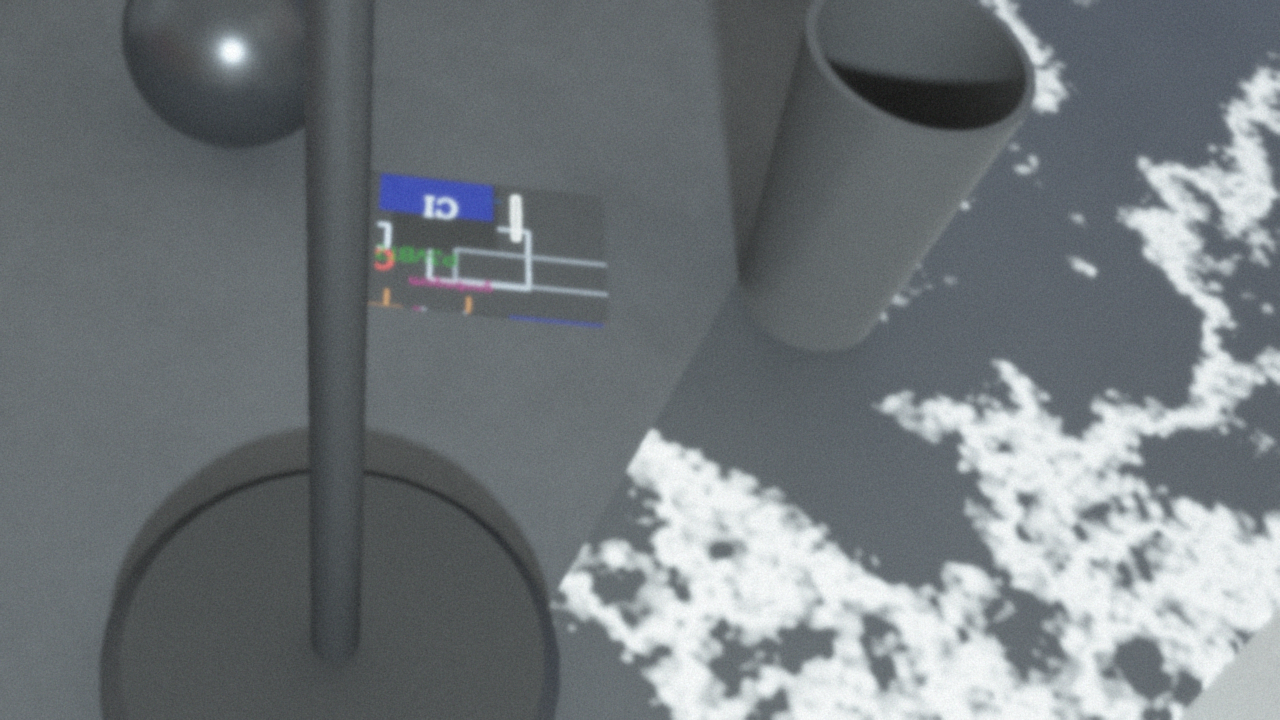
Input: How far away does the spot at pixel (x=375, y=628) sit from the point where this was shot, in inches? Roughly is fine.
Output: Approximately 16 in
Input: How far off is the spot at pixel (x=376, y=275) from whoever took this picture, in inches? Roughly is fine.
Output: Approximately 19 in
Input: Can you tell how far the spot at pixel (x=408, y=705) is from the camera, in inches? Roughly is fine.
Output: Approximately 15 in
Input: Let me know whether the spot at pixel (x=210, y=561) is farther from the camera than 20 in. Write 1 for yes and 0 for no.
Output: 0
